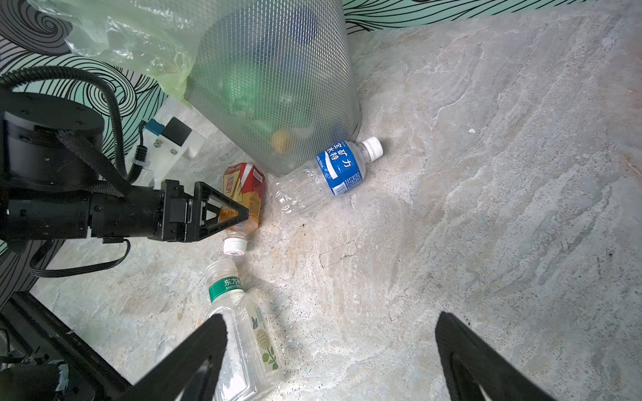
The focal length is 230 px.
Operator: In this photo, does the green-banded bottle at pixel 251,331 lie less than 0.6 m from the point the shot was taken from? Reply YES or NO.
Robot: YES.
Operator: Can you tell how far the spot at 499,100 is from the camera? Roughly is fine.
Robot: 0.33 m from the camera.
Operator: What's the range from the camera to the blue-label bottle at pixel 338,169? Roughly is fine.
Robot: Roughly 0.30 m.
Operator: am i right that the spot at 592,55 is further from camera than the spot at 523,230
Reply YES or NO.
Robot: YES.
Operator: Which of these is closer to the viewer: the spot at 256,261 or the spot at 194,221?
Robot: That's the spot at 194,221.
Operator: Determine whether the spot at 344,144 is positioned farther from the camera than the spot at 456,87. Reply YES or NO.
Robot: NO.
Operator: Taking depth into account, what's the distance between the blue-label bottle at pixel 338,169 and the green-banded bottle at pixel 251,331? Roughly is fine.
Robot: Just about 0.21 m.
